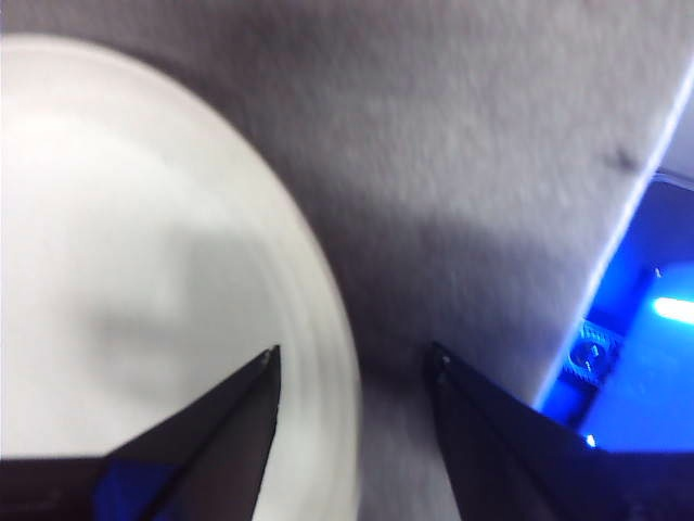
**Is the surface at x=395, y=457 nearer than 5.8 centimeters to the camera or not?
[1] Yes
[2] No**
[2] No

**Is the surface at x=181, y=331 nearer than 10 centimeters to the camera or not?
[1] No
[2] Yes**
[1] No

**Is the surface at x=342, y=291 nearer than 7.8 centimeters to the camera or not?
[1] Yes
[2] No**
[2] No

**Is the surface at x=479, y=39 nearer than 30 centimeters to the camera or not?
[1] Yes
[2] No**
[1] Yes

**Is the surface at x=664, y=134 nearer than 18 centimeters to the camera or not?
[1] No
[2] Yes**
[2] Yes

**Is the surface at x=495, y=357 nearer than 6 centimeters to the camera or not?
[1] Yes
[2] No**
[2] No

